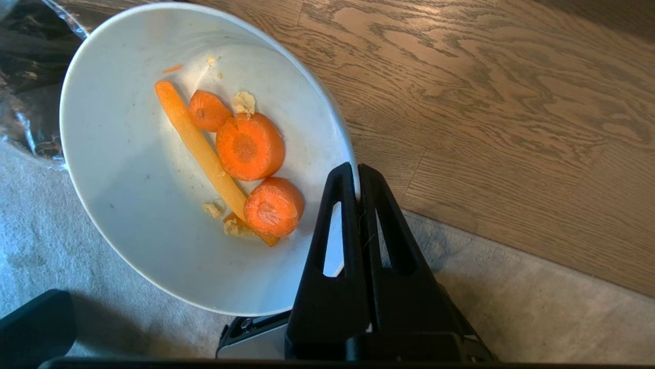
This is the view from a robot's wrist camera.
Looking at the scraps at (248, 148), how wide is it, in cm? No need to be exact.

3 cm.

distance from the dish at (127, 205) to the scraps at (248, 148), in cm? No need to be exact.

6 cm.

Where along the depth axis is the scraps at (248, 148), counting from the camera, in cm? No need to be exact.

15 cm.

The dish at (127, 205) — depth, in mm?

148 mm.

